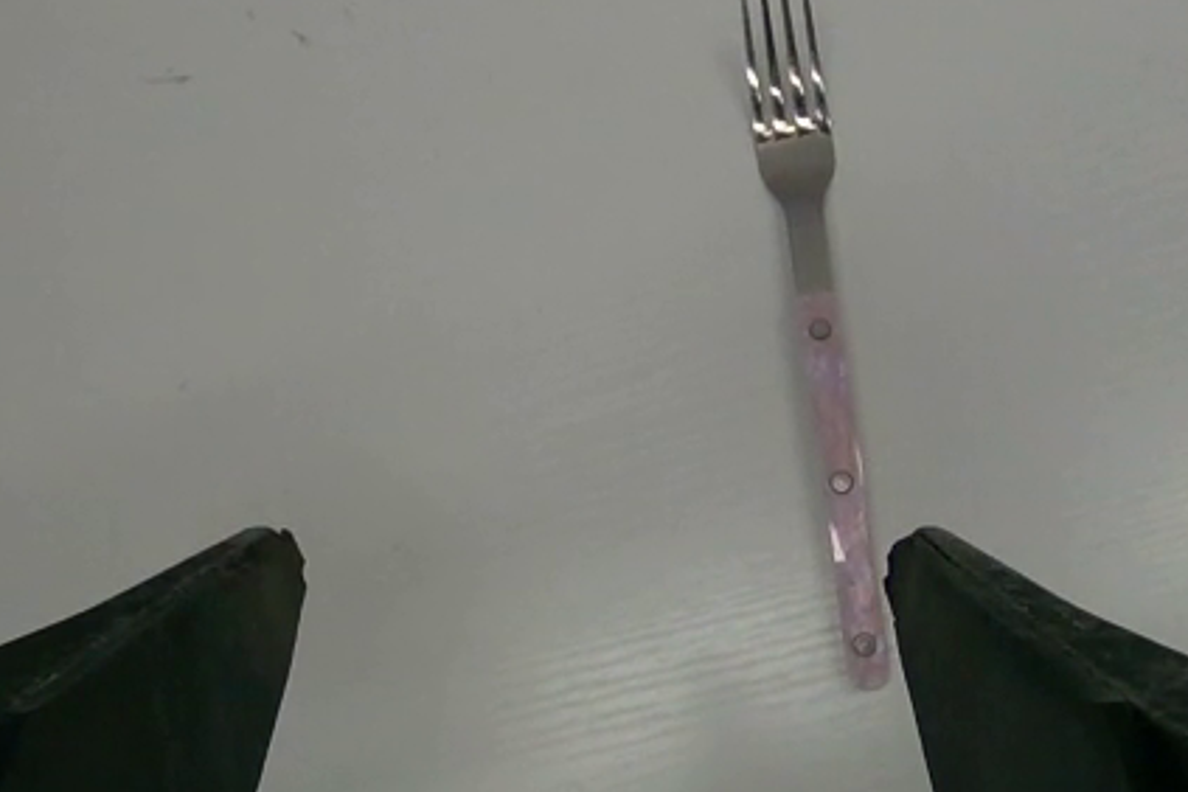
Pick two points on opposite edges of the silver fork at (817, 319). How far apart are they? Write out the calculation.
Real size ≈ 21.1 cm
Opposite edges: (778, 24), (866, 689)
Size in pixels = √((866 - 778)² + (689 - 24)²) = 671 px
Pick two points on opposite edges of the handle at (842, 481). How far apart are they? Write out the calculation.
Real size ≈ 11.7 cm
Opposite edges: (815, 290), (872, 688)
Size in pixels = √((872 - 815)² + (688 - 290)²) = 402 px
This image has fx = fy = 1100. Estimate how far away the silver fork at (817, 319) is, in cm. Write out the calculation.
Depth = focal length · real size / size in pixels = 1100 · 21.1 / 671 = 34.6 cm
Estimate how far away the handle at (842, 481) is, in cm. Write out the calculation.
Depth = focal length · real size / size in pixels = 1100 · 11.7 / 402 = 32.0 cm
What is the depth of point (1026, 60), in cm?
33.7
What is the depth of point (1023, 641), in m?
0.100
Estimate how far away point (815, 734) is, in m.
0.304
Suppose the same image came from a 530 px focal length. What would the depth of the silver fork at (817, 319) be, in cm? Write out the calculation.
Depth = focal length · real size / size in pixels = 530 · 21.1 / 671 = 16.7 cm
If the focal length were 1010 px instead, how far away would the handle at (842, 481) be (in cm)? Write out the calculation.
Depth = focal length · real size / size in pixels = 1010 · 11.7 / 402 = 29.4 cm
